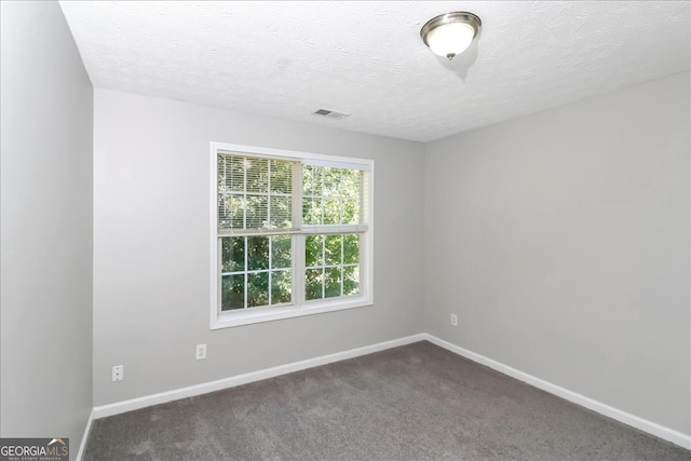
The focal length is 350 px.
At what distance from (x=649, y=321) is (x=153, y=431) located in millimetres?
3523

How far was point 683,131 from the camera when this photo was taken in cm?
225

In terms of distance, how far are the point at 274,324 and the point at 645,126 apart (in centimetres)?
330

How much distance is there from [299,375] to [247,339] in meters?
0.62

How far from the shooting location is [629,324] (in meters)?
2.52

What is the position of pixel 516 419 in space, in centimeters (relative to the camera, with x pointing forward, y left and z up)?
(258, -127, -140)

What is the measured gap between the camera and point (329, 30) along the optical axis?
5.79 ft

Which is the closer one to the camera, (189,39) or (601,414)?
(189,39)

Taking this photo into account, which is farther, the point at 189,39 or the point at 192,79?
the point at 192,79

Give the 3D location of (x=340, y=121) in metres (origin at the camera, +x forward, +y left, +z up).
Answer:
(3.33, 0.05, 1.04)

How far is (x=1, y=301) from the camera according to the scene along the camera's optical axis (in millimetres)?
1066

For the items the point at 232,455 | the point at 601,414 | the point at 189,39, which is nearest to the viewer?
the point at 189,39

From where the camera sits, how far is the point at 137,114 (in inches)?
104

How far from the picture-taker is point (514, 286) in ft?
10.8

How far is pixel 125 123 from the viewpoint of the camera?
8.54ft

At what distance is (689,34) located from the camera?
179 centimetres

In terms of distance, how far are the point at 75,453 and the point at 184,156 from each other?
2079 mm

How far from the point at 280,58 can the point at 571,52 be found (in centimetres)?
167

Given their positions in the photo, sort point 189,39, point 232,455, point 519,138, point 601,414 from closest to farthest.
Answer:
point 189,39
point 232,455
point 601,414
point 519,138

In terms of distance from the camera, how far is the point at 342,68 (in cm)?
219

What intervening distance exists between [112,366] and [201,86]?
2.17 meters

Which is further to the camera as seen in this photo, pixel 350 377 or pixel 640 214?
pixel 350 377

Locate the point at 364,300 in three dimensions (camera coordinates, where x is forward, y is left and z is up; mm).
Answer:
(3846, -209, -776)
